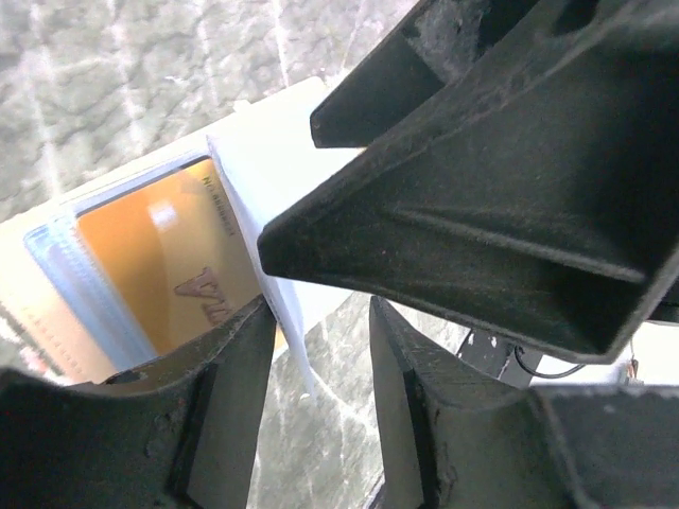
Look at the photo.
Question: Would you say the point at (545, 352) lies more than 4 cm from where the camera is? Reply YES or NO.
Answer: YES

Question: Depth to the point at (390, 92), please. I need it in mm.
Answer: It's about 146 mm away.

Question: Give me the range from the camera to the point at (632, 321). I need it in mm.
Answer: Maybe 75 mm.

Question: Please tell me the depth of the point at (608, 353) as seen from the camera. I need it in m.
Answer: Maybe 0.081 m.

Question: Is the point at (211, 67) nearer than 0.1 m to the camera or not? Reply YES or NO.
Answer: NO

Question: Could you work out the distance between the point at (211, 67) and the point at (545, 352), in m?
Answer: 0.160 m or so.

